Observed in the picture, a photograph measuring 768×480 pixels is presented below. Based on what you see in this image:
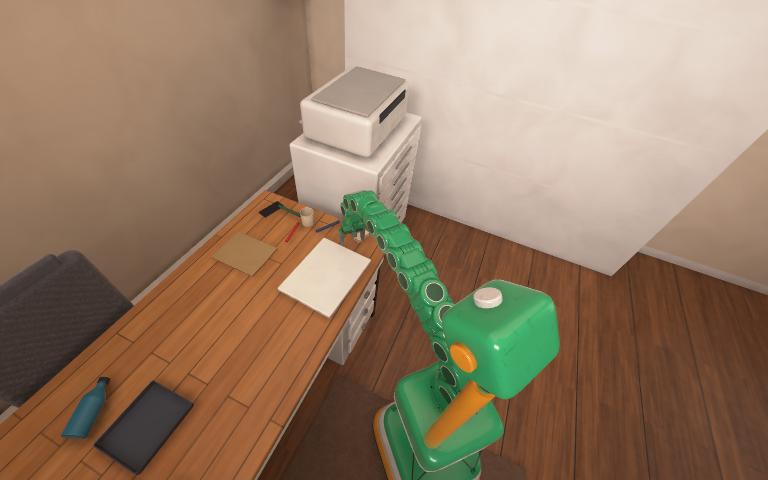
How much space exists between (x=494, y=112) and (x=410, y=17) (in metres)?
0.80

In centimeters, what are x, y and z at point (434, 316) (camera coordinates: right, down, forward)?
(15.4, 23.3, 97.8)

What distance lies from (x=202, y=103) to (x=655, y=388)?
347.5cm

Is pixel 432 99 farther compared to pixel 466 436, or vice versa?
pixel 432 99

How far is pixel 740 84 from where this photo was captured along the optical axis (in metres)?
1.61

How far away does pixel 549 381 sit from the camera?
2.06 meters

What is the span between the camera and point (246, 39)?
2.23 metres

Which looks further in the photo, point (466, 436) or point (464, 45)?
point (464, 45)

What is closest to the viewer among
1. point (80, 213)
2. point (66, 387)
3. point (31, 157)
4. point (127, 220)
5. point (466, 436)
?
point (466, 436)

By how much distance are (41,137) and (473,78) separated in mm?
2277

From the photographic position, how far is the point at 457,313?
504 mm

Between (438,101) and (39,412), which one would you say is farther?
(438,101)

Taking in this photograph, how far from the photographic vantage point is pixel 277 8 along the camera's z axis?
2.38m

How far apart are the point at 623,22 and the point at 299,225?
195.8 centimetres

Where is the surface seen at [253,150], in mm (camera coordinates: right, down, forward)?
(-1094, -750, 2690)

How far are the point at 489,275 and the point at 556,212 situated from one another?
27.72 inches

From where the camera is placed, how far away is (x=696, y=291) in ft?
8.68

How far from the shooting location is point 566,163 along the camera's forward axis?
220.9cm

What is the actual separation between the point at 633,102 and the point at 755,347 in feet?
6.87

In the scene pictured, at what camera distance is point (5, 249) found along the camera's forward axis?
1436mm

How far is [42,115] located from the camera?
1.39m

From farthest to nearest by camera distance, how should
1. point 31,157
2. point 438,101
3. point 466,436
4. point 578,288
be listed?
point 578,288
point 438,101
point 31,157
point 466,436

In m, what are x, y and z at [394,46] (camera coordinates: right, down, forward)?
(0.071, -1.299, 2.155)
